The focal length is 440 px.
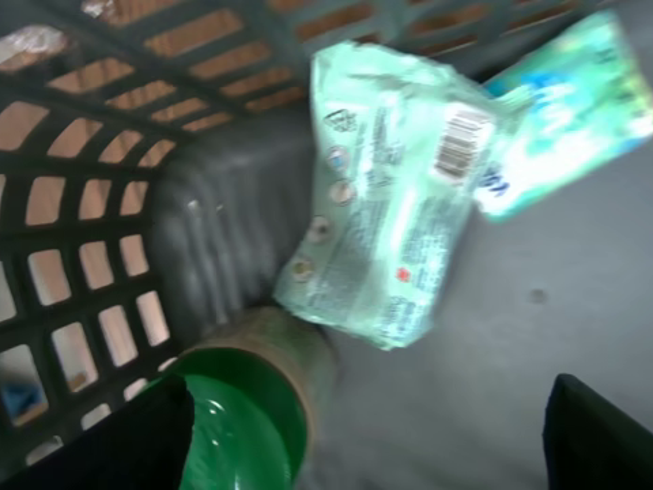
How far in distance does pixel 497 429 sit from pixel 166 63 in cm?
21.5

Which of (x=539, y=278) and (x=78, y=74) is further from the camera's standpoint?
(x=539, y=278)

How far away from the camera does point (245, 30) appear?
12.9 cm

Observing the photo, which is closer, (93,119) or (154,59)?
(154,59)

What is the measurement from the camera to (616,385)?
20.0 cm

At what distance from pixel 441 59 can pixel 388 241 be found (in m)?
0.08

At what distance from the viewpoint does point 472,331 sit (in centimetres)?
21.2

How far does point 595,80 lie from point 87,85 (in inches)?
6.73

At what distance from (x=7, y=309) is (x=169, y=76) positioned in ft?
0.32

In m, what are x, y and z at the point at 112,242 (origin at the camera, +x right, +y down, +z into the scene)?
(-0.097, -0.001, 0.204)

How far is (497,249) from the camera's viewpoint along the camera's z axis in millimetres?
204

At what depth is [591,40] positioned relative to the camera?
0.505 feet

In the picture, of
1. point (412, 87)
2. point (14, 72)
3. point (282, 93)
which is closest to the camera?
point (14, 72)

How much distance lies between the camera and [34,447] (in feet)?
0.51

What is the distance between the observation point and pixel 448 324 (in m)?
0.21

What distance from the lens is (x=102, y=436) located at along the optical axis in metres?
0.07

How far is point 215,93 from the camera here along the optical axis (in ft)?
0.55

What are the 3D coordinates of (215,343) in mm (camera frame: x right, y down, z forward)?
(-44, 39, 178)

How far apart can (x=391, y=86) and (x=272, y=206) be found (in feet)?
0.30

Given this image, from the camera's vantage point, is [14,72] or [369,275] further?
[369,275]

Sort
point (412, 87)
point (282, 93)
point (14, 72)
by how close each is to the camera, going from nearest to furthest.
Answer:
point (14, 72) → point (412, 87) → point (282, 93)

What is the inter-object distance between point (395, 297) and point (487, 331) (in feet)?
0.19

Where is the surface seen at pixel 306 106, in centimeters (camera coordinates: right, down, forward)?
(-0.9, -6.3, 20.2)
